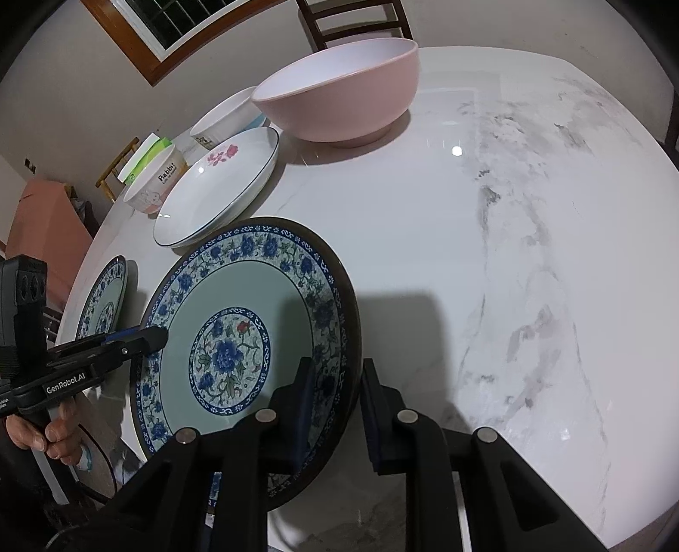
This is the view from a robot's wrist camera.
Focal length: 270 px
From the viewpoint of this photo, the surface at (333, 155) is 22.7 cm away.
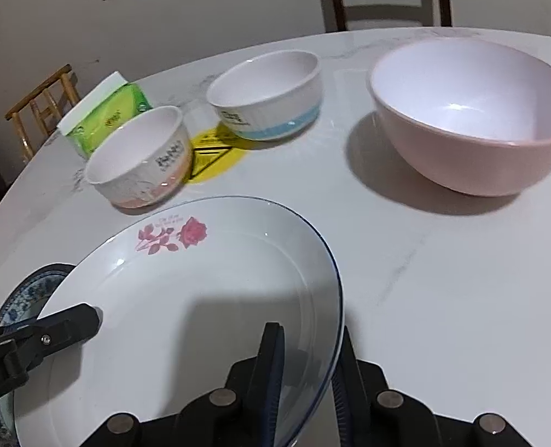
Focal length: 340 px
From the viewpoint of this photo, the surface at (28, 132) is 149.1 cm away.
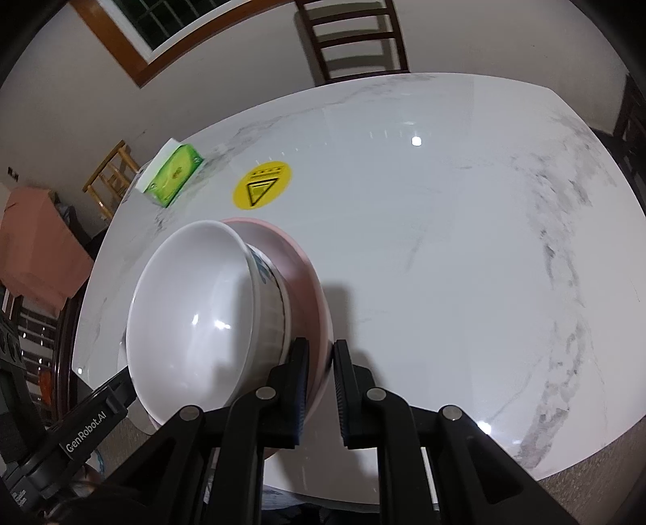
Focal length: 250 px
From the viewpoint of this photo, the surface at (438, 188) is 24.8 cm away.
